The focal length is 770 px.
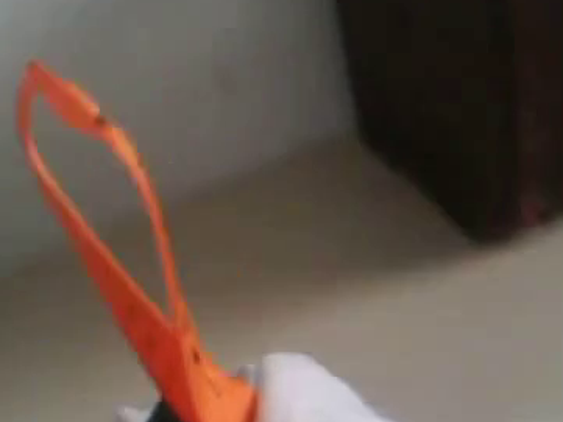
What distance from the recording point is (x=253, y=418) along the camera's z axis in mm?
104

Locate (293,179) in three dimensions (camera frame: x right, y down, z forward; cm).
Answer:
(1.2, -3.0, 73.4)

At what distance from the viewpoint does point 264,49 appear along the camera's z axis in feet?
2.340

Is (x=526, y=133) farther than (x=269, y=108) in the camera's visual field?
No

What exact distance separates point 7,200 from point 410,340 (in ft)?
1.275

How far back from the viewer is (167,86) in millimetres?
697

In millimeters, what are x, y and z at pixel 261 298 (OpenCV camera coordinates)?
(-17, 72, 633)

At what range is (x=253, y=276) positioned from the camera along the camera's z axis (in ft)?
2.141

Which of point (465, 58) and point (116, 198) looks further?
point (116, 198)

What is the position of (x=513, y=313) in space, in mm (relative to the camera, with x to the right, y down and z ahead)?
(168, 75, 569)

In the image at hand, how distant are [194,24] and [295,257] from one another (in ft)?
0.729

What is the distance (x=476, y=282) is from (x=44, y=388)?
350 millimetres

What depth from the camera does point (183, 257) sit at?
0.688 metres

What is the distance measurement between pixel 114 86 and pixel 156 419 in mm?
610

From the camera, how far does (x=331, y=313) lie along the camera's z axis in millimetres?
605

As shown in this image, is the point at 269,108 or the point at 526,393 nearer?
the point at 526,393

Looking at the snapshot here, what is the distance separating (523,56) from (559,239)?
17.1 centimetres

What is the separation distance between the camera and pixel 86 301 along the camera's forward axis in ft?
2.197

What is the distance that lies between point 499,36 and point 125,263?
0.381 metres

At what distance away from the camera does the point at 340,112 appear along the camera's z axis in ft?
2.613

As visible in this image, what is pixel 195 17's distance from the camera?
0.666 metres
